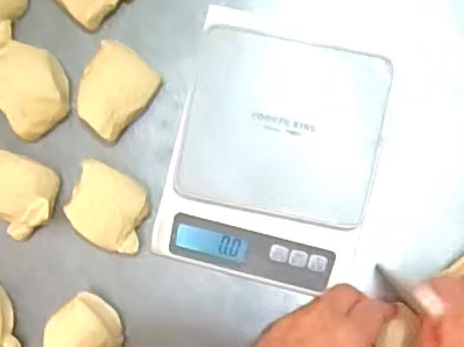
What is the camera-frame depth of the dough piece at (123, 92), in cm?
50.2
